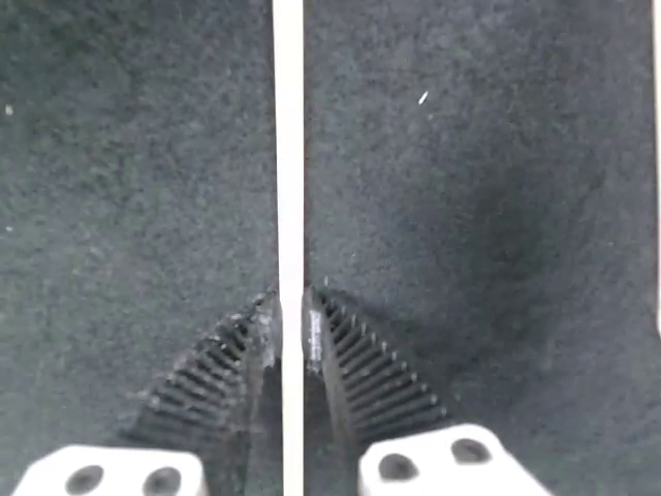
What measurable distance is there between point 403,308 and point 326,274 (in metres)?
0.024

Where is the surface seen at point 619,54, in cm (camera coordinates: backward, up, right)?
(-11.4, 4.6, 7.2)

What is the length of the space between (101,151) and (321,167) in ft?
0.171

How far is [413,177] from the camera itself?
12.0 cm

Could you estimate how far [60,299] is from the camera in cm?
12.1

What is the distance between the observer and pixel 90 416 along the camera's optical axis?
0.136 m

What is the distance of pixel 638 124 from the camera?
123mm

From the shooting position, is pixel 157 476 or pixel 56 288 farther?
pixel 56 288

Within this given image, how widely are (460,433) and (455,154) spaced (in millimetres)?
67

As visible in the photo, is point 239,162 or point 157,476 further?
point 239,162

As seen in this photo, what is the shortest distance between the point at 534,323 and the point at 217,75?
0.113m

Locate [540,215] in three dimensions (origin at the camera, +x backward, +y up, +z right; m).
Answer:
(-0.128, 0.007, 0.058)

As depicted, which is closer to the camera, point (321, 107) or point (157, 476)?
point (157, 476)

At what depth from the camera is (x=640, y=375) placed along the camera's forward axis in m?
0.154

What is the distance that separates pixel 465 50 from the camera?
11.0 cm

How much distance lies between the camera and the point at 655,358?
15.1 centimetres

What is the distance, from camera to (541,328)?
142 millimetres

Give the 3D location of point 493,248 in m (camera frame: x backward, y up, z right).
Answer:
(-0.130, -0.002, 0.047)

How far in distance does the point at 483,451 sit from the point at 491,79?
8.3 cm

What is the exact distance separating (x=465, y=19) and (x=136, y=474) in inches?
4.40

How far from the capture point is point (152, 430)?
88mm
